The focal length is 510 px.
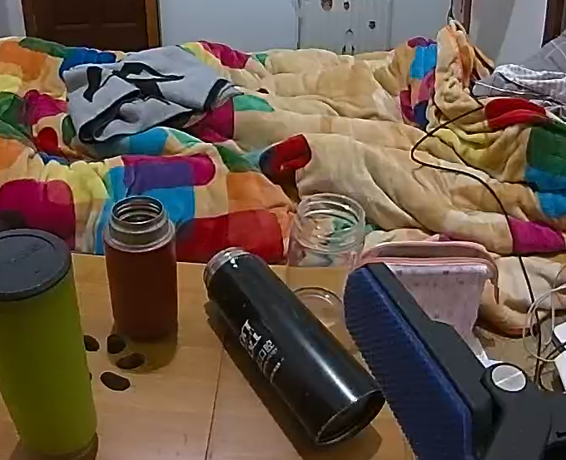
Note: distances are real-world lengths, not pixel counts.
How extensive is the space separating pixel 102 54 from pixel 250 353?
1023 mm

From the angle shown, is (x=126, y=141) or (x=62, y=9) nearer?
(x=126, y=141)

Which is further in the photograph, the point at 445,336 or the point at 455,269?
the point at 455,269

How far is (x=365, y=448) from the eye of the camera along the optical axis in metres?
0.391

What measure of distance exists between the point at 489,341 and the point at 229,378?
19.14 inches

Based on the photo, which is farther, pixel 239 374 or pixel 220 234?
pixel 220 234

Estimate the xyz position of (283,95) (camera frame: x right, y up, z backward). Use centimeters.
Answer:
(0.6, 32.1, -122.0)

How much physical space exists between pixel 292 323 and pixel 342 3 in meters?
1.684

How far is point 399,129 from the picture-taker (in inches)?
40.01

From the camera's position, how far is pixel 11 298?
0.238 meters

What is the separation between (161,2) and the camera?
7.152 feet

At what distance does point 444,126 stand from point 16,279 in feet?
2.967

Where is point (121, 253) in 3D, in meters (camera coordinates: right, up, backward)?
(-0.130, -0.021, -0.405)

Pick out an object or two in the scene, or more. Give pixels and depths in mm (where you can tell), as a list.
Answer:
- black bottle [290, 359]: 396 mm
- clear glass jar [328, 234]
- brown flask [141, 268]: 414 mm

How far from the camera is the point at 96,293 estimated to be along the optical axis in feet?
1.685

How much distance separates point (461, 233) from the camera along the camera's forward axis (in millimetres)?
814

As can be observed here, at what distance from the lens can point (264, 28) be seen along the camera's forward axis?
2.284 meters

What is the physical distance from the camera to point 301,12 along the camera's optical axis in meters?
1.847
